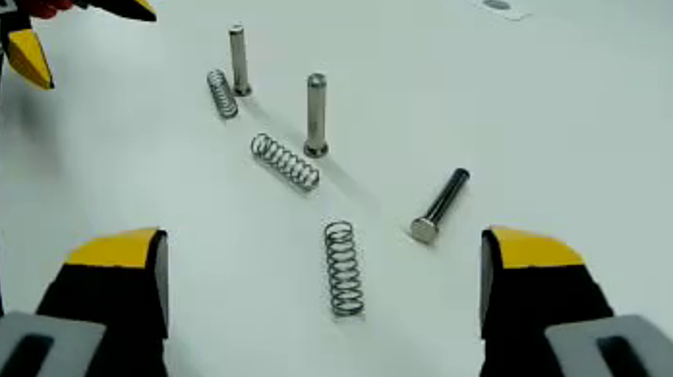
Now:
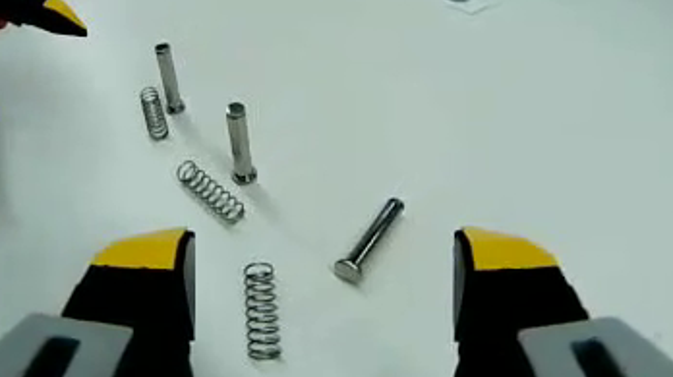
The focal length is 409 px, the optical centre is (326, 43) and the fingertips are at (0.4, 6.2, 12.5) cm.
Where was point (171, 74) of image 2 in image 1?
[242, 58]
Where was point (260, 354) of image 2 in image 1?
[341, 310]
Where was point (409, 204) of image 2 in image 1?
[471, 175]
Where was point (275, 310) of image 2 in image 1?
[357, 267]
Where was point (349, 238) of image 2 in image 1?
[423, 201]
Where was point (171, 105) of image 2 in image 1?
[238, 88]
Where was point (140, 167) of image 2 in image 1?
[205, 143]
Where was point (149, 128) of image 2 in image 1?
[218, 107]
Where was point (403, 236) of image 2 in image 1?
[464, 207]
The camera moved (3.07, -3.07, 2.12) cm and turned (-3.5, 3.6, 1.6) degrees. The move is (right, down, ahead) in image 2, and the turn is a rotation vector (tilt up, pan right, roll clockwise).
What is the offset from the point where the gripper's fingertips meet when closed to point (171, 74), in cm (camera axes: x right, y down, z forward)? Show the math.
In image 1: (242, 58)
Lens distortion: too large to triangulate
Depth ~ 29.0 cm
Right of the camera ~ -11.6 cm
Down from the camera ~ 2.3 cm
From the fingertips = (right, down, depth) - fingertips = (-11.6, 2.3, 29.0) - (0.4, 6.2, 12.5) = (-12.0, -3.9, 16.5) cm
Would closing now pinch that exact spot? no
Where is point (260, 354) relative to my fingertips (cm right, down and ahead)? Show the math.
In image 1: (341, 310)
Lens distortion: too large to triangulate
Depth ~ 14.8 cm
Right of the camera ~ -3.1 cm
Down from the camera ~ 14.5 cm
From the fingertips = (right, down, depth) - fingertips = (-3.1, 14.5, 14.8) - (0.4, 6.2, 12.5) = (-3.5, 8.3, 2.3) cm
Would closing now pinch that exact spot? no
